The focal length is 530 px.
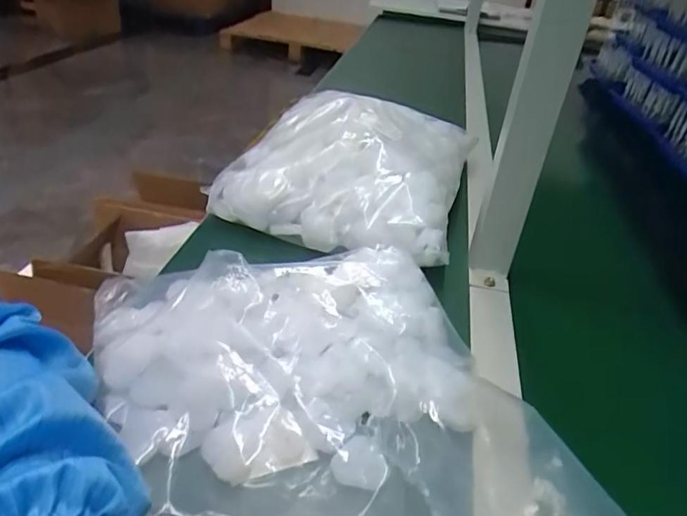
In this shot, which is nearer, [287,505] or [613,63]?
[287,505]

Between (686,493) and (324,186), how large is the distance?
46.9 cm

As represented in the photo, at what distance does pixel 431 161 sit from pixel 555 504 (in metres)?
0.365

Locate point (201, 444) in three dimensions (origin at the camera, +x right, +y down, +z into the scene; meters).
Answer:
(-0.094, 0.123, 0.352)

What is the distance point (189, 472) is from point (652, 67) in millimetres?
1296

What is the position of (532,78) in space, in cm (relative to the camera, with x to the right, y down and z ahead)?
(15.4, -14.6, 43.3)

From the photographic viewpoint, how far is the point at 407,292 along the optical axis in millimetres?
448

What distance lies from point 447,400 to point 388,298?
9.3cm

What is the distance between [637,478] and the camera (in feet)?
1.725

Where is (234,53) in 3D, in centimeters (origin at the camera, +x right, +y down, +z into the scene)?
(-54.5, -102.5, 266.2)

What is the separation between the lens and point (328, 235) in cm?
54.2

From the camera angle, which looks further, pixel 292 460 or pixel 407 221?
pixel 407 221

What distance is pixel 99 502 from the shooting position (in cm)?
24.0

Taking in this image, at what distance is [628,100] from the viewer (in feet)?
3.771

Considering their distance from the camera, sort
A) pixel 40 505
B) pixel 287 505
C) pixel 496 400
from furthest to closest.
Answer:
1. pixel 496 400
2. pixel 287 505
3. pixel 40 505

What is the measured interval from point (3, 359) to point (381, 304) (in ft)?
0.845

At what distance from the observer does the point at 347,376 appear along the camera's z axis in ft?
1.229

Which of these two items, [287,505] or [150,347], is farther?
[150,347]

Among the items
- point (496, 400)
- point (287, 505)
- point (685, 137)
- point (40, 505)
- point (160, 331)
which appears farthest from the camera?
point (685, 137)

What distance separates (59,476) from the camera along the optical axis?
0.229m

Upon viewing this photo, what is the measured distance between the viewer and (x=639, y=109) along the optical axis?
1.140 meters

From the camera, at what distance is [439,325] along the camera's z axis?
17.24 inches

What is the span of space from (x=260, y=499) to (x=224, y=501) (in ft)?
0.073
